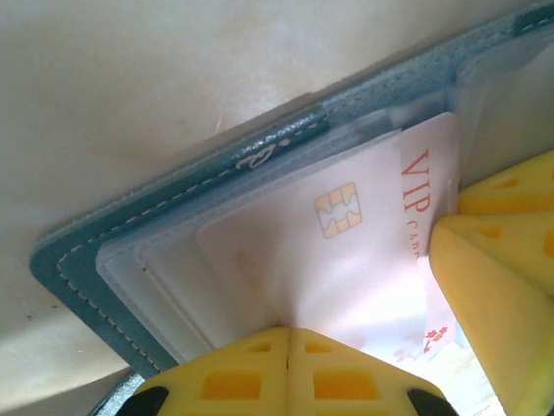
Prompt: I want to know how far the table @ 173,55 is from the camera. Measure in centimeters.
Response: About 5.8cm from the camera.

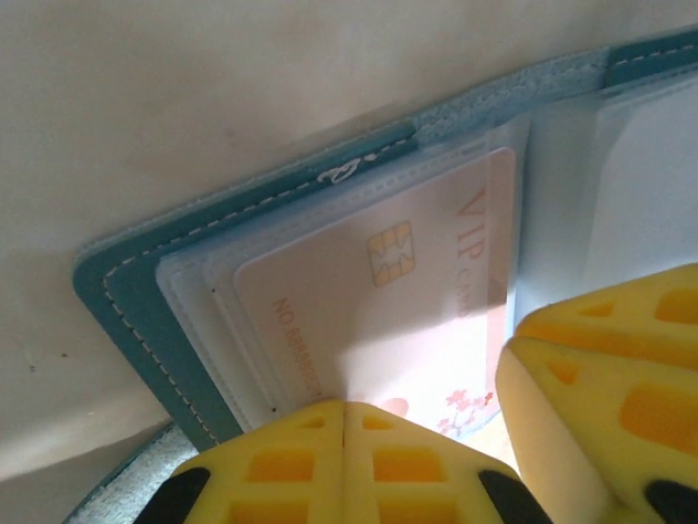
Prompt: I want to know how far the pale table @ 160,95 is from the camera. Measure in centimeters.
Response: About 5.6cm from the camera.

